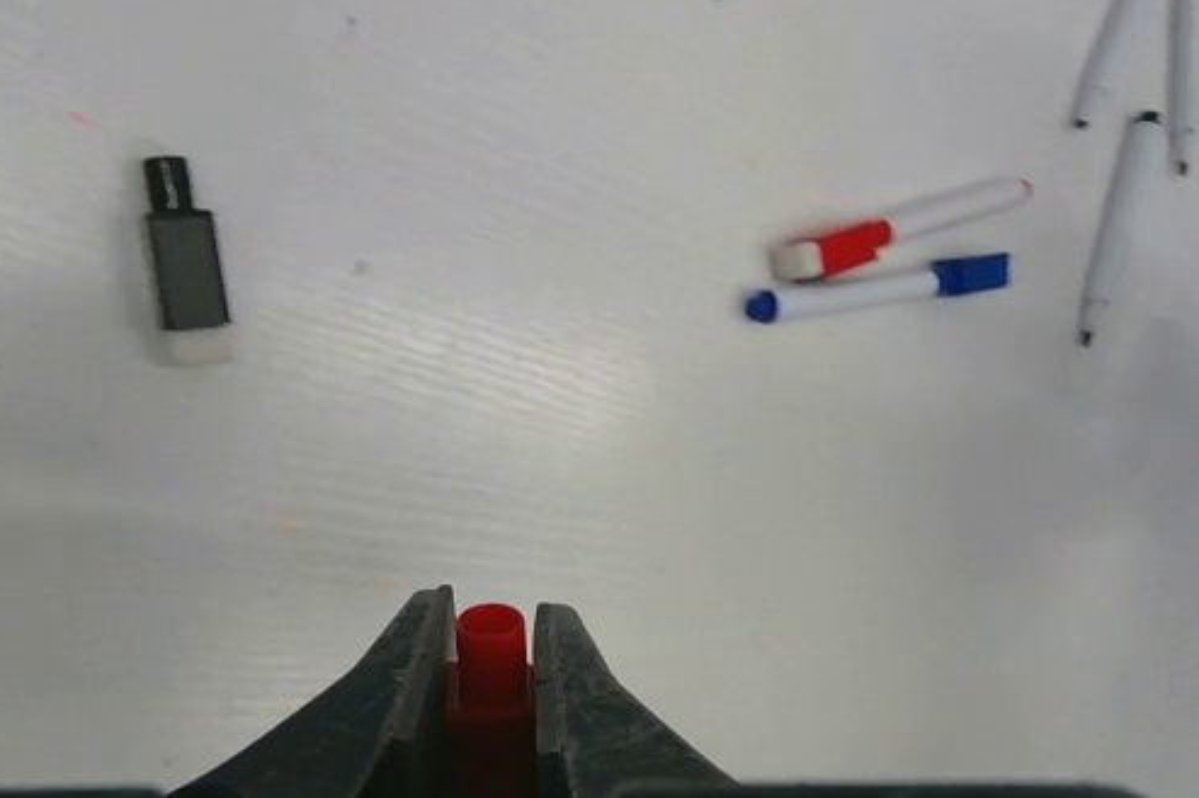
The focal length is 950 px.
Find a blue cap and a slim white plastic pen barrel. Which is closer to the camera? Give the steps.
Blue cap: pixel (962, 275), depth ≈ 29.9 cm
Slim white plastic pen barrel: pixel (1141, 158), depth ≈ 35.2 cm
Compare the depths: 29.9 < 35.2
Closer: blue cap
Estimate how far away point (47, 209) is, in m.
0.181
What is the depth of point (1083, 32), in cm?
32.5
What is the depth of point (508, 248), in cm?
23.1
